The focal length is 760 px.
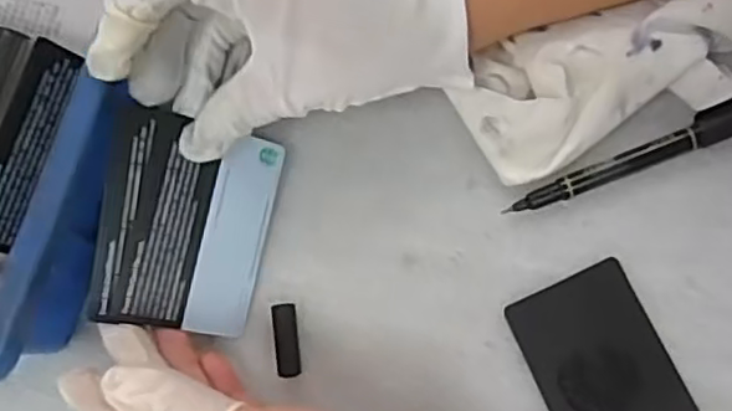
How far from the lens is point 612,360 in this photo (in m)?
0.302

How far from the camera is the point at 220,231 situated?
33.2cm

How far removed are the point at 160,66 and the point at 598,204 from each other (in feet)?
0.608

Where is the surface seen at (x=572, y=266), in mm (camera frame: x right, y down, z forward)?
(88, 26, 315)

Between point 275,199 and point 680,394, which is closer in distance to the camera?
point 680,394

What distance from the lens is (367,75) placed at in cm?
30.3

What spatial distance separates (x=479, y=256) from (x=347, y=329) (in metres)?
0.065

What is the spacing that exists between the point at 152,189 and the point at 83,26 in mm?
107

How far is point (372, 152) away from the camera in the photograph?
0.345 meters

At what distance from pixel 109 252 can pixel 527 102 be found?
0.178 metres

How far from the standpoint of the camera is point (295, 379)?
323 millimetres

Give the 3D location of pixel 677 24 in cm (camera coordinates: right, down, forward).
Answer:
(13.1, -7.6, 30.6)

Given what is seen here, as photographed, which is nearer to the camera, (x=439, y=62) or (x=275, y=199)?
(x=439, y=62)

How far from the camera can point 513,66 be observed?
1.083ft

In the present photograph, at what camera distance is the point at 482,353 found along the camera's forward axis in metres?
0.315

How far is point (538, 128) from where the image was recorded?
0.314 m

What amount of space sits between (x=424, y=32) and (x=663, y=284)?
0.144 metres

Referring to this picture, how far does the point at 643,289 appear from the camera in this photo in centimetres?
30.9

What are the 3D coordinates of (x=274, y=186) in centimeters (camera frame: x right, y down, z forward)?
(-3.9, -0.8, 34.2)

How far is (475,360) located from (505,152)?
0.090 meters

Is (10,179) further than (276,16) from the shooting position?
Yes
